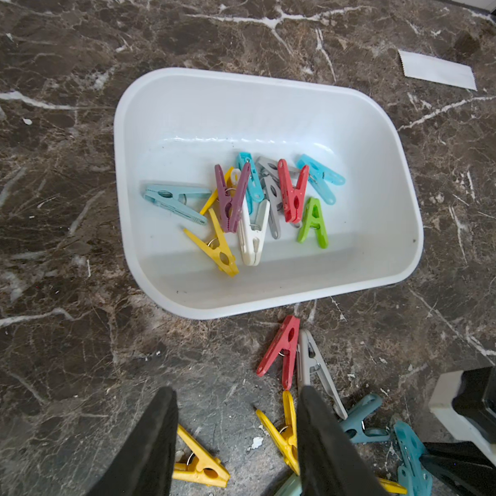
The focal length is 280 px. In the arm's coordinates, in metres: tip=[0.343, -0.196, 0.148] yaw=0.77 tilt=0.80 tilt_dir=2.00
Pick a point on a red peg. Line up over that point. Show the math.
Red peg: pixel (286, 342)
Spot straight below the gripper: (178, 362)
Offset right in the image ≈ 0.088 m
Offset up in the image ≈ 0.012 m
Image right, in the arm's axes = (cos(yaw), sin(yaw)) = (cos(0.77), sin(0.77)) = (0.718, 0.696)
Image up, in the arm's axes = (-sin(yaw), cos(yaw)) = (-0.696, 0.718)
Move = offset right × image right + offset up × image up = 0.088 × (0.718, 0.696) + 0.012 × (-0.696, 0.718) = (0.055, 0.070) m
Goal = tip + move = (0.343, -0.196) + (0.055, 0.070) = (0.398, -0.126) m
Distance to move = √(0.055² + 0.070²) = 0.089 m
Lined up already (within 0.02 m)? 0.089 ≥ 0.02, so no
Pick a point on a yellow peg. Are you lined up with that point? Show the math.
Yellow peg: pixel (204, 470)
Spot straight below the gripper: (178, 362)
Offset right in the image ≈ 0.022 m
Offset up in the image ≈ -0.070 m
Image right, in the arm's axes = (cos(yaw), sin(yaw)) = (cos(0.77), sin(0.77)) = (0.718, 0.696)
Image up, in the arm's axes = (-sin(yaw), cos(yaw)) = (-0.696, 0.718)
Move = offset right × image right + offset up × image up = 0.022 × (0.718, 0.696) + (-0.070) × (-0.696, 0.718) = (0.065, -0.035) m
Goal = tip + move = (0.343, -0.196) + (0.065, -0.035) = (0.408, -0.231) m
Distance to move = √(0.065² + (-0.035)²) = 0.074 m
Lined up (within 0.02 m)? 0.074 ≥ 0.02, so no
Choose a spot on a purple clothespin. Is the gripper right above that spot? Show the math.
Purple clothespin: pixel (229, 202)
Spot straight below the gripper: (178, 362)
Offset right in the image ≈ 0.031 m
Offset up in the image ≈ 0.116 m
Image right, in the arm's axes = (cos(yaw), sin(yaw)) = (cos(0.77), sin(0.77)) = (0.718, 0.696)
Image up, in the arm's axes = (-sin(yaw), cos(yaw)) = (-0.696, 0.718)
Move = offset right × image right + offset up × image up = 0.031 × (0.718, 0.696) + 0.116 × (-0.696, 0.718) = (-0.058, 0.105) m
Goal = tip + move = (0.343, -0.196) + (-0.058, 0.105) = (0.285, -0.091) m
Distance to move = √((-0.058)² + 0.105²) = 0.120 m
Lined up (within 0.02 m)? 0.120 ≥ 0.02, so no
